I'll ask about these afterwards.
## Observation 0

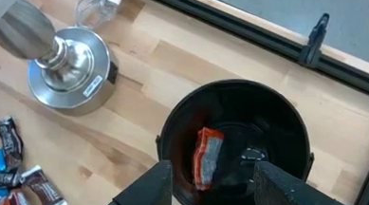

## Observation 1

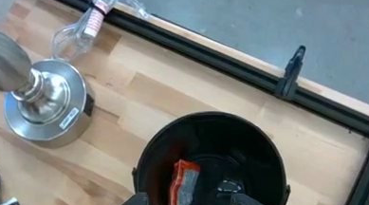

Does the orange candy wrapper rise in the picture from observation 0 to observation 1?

No

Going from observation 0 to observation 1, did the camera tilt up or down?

Up

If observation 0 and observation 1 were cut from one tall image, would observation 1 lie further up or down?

Up

